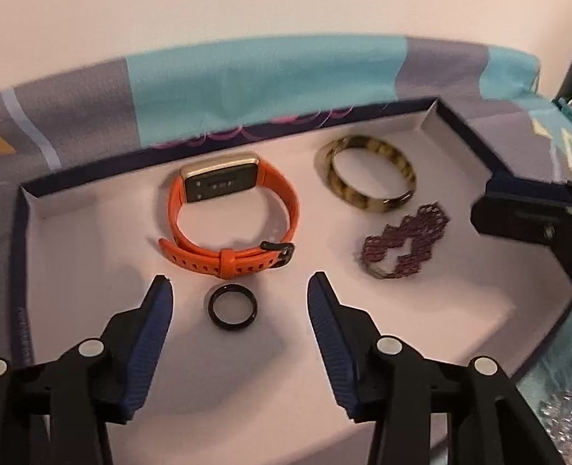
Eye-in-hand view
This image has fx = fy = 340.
How far off is the point at (x=393, y=146) from the point at (x=380, y=205)? [inches] Leave out the unit. -> 2.1
Identify whichever of the point at (x=159, y=12) and the point at (x=480, y=119) lies farther from the camera. -> point at (x=480, y=119)
between the point at (x=393, y=146) and the point at (x=329, y=95) which is further from camera -> point at (x=329, y=95)
Give the depth of the point at (x=458, y=193) relative to the camera. [inches] Leave out the unit. -> 8.8
Please compute the straight-line distance between the point at (x=329, y=95) and the point at (x=159, y=12). [inches] Leave out the unit. -> 6.3
Find the distance between the point at (x=279, y=97) and the camera. [inches] Leave out the unit. -> 10.2
Depth of the point at (x=380, y=205) from the viewer? [inches] Leave out the unit. -> 7.7
Let me check the distance from the point at (x=480, y=119) to the point at (x=458, y=193). [inches] Leave out the unit. -> 4.8
